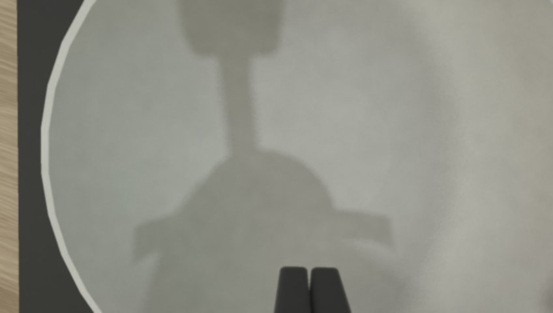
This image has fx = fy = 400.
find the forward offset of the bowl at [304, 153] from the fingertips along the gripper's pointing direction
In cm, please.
Approx. 9 cm.
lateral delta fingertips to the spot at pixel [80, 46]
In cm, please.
8 cm left.
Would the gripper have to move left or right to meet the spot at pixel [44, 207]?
Left.
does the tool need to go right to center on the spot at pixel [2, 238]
Nope.
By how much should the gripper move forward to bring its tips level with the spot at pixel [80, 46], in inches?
Approx. 2 in.
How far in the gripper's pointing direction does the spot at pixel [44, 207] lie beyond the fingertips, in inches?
Approx. 4 in.
